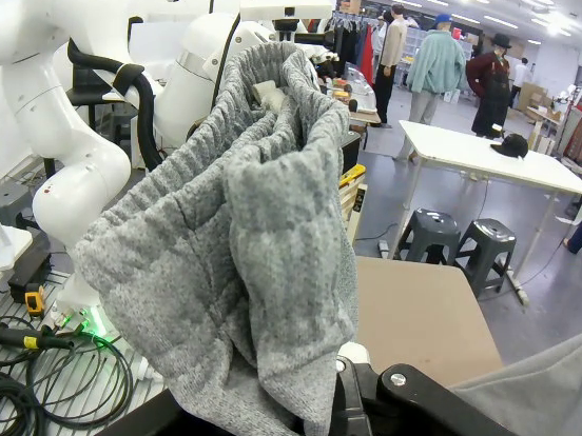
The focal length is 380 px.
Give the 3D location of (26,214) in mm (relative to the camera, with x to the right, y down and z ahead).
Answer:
(-1485, -18, 1792)

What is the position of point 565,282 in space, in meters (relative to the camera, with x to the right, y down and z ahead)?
(2.069, 0.499, 2.341)

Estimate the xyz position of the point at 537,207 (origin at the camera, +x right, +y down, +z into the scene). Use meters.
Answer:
(2.568, -0.101, 3.428)

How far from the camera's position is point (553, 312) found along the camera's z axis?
2.06m

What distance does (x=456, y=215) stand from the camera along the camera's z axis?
3047 mm

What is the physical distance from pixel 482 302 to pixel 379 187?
59.01 inches

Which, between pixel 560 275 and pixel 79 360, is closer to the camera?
pixel 79 360

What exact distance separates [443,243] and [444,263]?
19.6cm

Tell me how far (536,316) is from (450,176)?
2090 millimetres

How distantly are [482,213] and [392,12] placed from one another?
9.519 ft

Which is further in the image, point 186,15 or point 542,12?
point 542,12

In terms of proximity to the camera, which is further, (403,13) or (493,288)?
(403,13)

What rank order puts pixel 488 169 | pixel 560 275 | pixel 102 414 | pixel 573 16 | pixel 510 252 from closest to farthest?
pixel 102 414 < pixel 488 169 < pixel 510 252 < pixel 560 275 < pixel 573 16

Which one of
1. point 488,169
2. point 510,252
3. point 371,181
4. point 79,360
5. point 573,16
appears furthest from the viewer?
point 573,16

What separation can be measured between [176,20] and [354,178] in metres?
1.55

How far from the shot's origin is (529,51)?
16.156ft

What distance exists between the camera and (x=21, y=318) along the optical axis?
0.73 meters

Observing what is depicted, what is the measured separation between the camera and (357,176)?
1970 mm

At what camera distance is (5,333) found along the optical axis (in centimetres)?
65.5

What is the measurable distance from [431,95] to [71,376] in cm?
374.6

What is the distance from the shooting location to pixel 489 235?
2.01 meters

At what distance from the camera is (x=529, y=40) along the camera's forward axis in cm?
482.6

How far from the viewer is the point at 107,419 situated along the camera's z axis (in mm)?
588
